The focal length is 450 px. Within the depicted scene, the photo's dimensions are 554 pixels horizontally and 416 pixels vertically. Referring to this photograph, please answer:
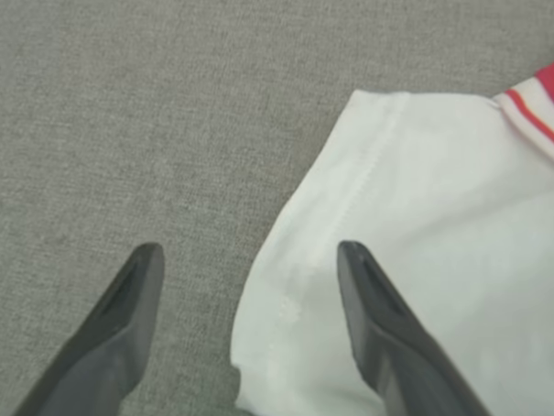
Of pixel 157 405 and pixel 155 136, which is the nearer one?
pixel 157 405

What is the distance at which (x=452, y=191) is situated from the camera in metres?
0.140

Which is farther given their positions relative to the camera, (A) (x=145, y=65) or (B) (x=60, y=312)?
(A) (x=145, y=65)

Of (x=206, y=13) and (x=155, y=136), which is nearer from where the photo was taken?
(x=155, y=136)

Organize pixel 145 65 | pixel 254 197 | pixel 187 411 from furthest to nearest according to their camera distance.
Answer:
pixel 145 65 > pixel 254 197 > pixel 187 411

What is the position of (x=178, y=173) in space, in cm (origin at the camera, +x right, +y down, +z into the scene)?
(-3.6, -1.3, 15.9)

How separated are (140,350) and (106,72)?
14.2cm

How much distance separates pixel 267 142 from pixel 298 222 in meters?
0.041

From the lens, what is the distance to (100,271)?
141 millimetres

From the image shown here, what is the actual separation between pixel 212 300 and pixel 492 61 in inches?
5.61

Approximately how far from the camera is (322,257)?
0.130m

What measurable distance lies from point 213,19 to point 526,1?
5.34 inches

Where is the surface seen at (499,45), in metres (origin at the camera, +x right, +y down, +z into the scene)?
(0.088, -0.065, 0.189)

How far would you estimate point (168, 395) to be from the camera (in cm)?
12.4

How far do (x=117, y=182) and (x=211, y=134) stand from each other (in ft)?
0.128

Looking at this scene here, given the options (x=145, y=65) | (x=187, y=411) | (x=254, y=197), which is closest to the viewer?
(x=187, y=411)

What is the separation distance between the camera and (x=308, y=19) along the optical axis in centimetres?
19.8

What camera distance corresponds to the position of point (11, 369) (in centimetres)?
12.7

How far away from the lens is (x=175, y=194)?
155 millimetres

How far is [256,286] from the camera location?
13.0cm

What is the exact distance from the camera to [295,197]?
0.143m

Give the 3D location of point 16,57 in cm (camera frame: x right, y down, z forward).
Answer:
(-11.8, -6.9, 19.3)

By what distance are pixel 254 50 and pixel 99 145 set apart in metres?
0.075
